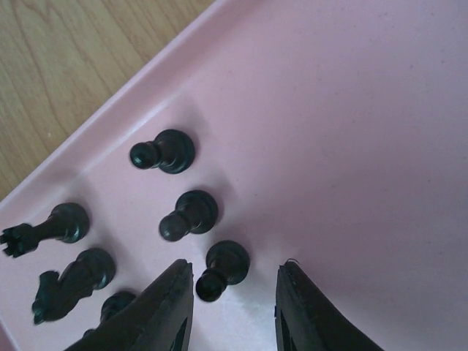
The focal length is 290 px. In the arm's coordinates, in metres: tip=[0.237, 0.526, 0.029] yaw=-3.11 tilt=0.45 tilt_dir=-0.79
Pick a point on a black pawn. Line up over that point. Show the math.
Black pawn: pixel (228, 259)
Where the gripper would land: (237, 276)
Offset right in the image: about -0.003 m
Offset up in the image: about 0.006 m
Image right, in the arm's axes = (cos(yaw), sin(yaw)) = (cos(-3.11), sin(-3.11)) = (-1.000, -0.032)
Image up, in the arm's axes = (-sin(yaw), cos(yaw)) = (0.032, -1.000)
Move = offset right * image right + offset up * image up = -0.003 * (-1.000, -0.032) + 0.006 * (0.032, -1.000) = (0.003, -0.006) m
New position = tip + move = (0.237, 0.526) + (0.003, -0.006) = (0.240, 0.520) m
Length of the move = sqrt(0.003^2 + (-0.006)^2) = 0.007 m
Lined up already (within 0.02 m)? 0.007 < 0.02, so yes
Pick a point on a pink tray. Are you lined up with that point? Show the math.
Pink tray: pixel (322, 109)
Where the gripper would land: (237, 276)
Offset right in the image: about 0.025 m
Offset up in the image: about 0.055 m
Image right, in the arm's axes = (cos(yaw), sin(yaw)) = (cos(-3.11), sin(-3.11)) = (-1.000, -0.032)
Image up, in the arm's axes = (-sin(yaw), cos(yaw)) = (0.032, -1.000)
Move = offset right * image right + offset up * image up = 0.025 * (-1.000, -0.032) + 0.055 * (0.032, -1.000) = (-0.023, -0.056) m
New position = tip + move = (0.237, 0.526) + (-0.023, -0.056) = (0.214, 0.470) m
Length of the move = sqrt((-0.023)^2 + (-0.056)^2) = 0.061 m
Lined up (within 0.02 m)? 0.061 >= 0.02, so no
